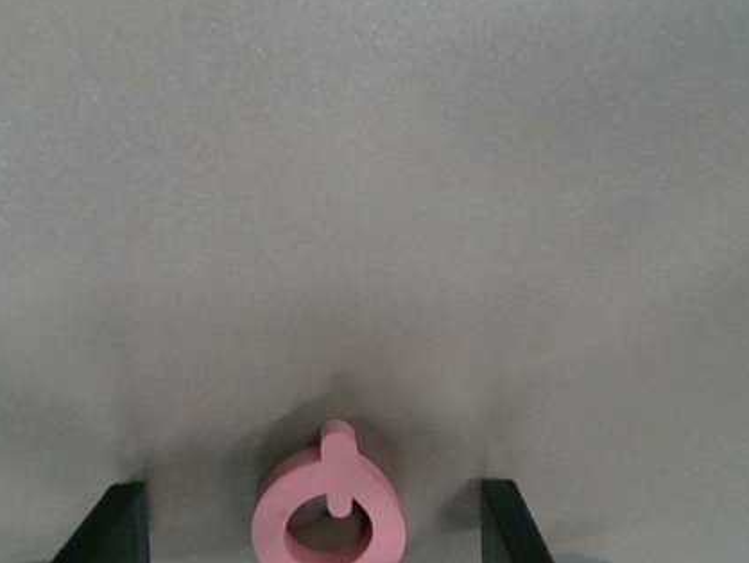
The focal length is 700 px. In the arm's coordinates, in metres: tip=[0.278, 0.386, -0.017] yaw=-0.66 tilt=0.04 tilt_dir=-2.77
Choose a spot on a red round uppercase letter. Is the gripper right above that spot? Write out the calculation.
Red round uppercase letter: pixel (328, 528)
Going straight down, the gripper lands at: (312, 504)
Offset right in the image ≈ 0.004 m
Offset up in the image ≈ -0.002 m
Image right, in the arm's axes = (cos(yaw), sin(yaw)) = (cos(-0.66), sin(-0.66)) = (0.790, -0.613)
Image up, in the arm's axes = (-sin(yaw), cos(yaw)) = (0.613, 0.790)
Move = offset right · image right + offset up · image up = 0.004 · (0.790, -0.613) + (-0.002) · (0.613, 0.790) = (0.002, -0.004) m
New position = tip + move = (0.278, 0.386) + (0.002, -0.004) = (0.280, 0.382) m
Length of the move = √(0.002² + (-0.004)²) = 0.004 m
Lined up (within 0.02 m)? 0.004 < 0.02, so yes
